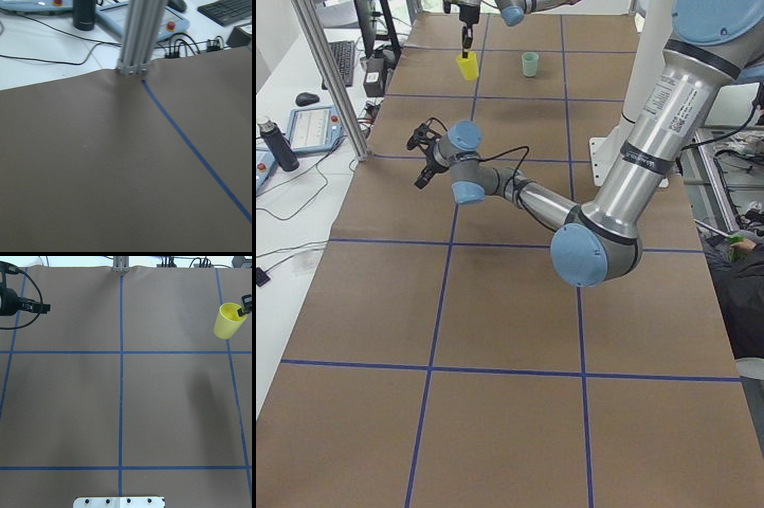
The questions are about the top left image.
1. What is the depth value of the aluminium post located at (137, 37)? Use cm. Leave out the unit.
45.1
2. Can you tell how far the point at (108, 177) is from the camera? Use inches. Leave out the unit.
14.0
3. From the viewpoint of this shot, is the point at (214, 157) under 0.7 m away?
yes
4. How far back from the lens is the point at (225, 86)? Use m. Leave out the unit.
0.551
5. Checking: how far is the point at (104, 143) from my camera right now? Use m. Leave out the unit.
0.393
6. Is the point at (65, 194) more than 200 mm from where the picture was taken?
yes
